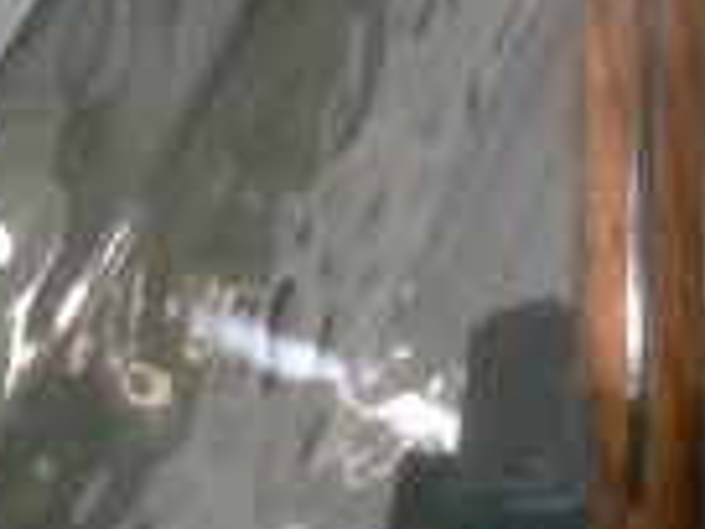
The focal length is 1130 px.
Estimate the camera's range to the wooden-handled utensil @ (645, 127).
0.089 m
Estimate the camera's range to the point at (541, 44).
0.223 m
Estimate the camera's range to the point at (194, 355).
0.157 m
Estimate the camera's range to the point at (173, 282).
0.149 m
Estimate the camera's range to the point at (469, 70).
0.209 m
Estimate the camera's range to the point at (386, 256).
0.199 m
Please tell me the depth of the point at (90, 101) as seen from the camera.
0.170 m
